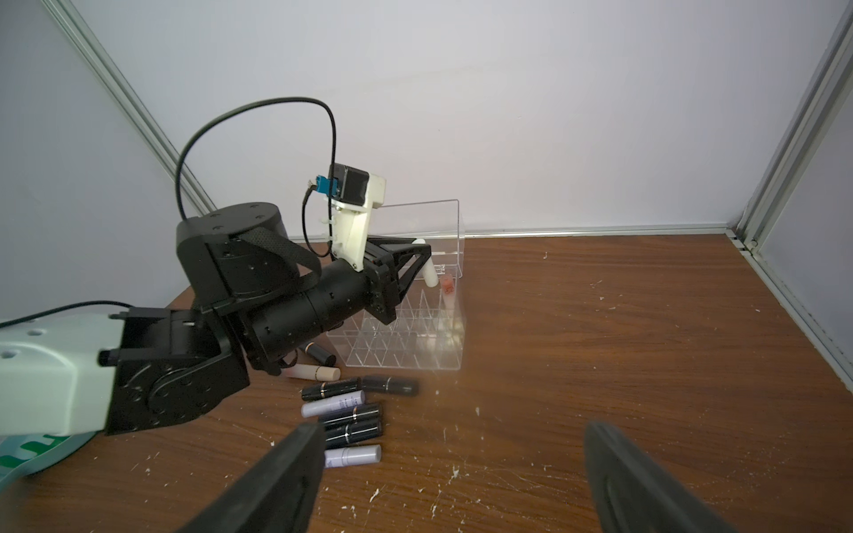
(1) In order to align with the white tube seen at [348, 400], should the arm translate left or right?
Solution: left
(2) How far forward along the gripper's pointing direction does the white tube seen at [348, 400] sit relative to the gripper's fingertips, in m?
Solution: about 0.220 m
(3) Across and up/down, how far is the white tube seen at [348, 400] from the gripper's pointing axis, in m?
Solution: left: 0.126 m, down: 0.239 m
